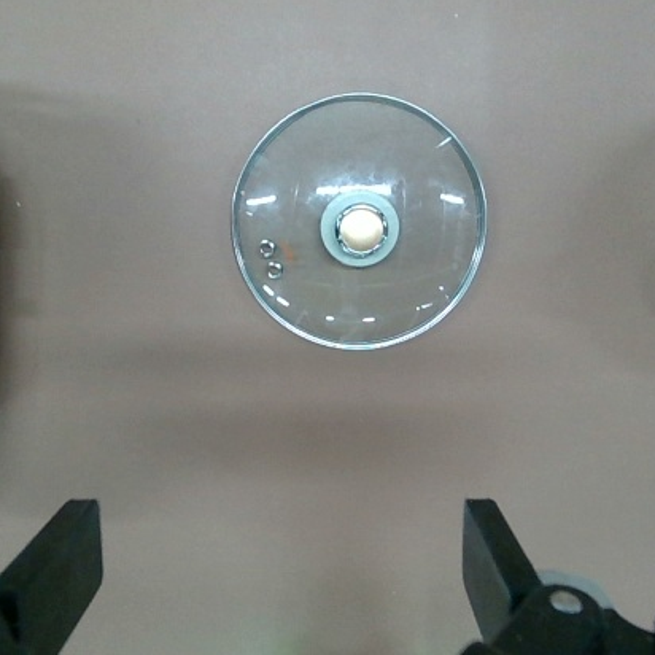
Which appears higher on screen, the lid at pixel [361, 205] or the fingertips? In the image, the lid at pixel [361, 205] appears higher than the fingertips.
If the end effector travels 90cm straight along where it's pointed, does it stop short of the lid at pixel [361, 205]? no
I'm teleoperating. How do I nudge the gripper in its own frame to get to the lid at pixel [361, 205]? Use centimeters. It's 4.4cm to the right, 9.4cm up and 39.4cm forward in the gripper's frame.
